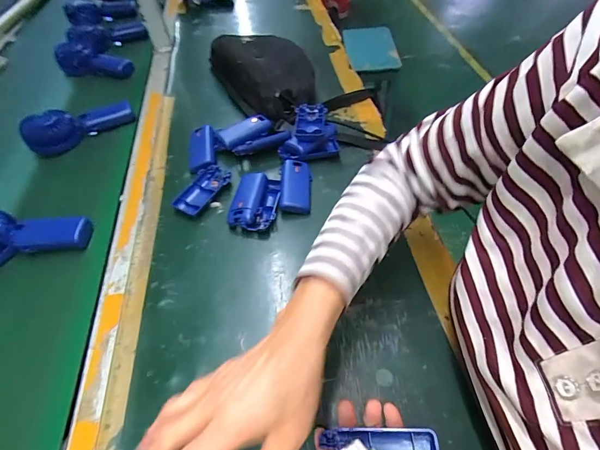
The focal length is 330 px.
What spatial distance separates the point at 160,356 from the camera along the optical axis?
1.170ft

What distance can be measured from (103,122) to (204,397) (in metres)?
0.59

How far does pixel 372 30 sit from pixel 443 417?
1.97 meters

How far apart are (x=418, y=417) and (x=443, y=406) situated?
1.08 inches

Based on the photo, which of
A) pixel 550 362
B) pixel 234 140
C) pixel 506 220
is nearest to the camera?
pixel 550 362

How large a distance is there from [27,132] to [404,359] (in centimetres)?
69.0

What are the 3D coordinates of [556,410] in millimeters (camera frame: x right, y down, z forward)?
(159, 115, 206)

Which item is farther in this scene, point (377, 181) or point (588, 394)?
point (377, 181)

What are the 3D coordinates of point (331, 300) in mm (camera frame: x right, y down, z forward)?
(24, 57, 250)

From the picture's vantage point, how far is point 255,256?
1.424 feet

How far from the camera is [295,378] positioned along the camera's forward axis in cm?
21.8

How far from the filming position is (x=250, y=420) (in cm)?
20.5

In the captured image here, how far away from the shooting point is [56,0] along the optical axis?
1.00 metres

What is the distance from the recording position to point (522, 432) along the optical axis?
0.735 ft

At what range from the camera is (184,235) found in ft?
1.50

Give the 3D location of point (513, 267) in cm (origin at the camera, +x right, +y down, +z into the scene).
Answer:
(16.1, 3.2, 25.2)

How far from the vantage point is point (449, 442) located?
0.30 meters

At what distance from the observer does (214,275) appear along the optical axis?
0.42m

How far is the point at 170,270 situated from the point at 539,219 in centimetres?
38.8

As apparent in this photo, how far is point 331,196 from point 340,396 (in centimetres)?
27.4

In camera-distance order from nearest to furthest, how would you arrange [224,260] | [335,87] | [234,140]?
[224,260] < [234,140] < [335,87]

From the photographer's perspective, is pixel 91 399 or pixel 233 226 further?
pixel 233 226

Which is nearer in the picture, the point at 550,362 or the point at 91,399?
the point at 550,362
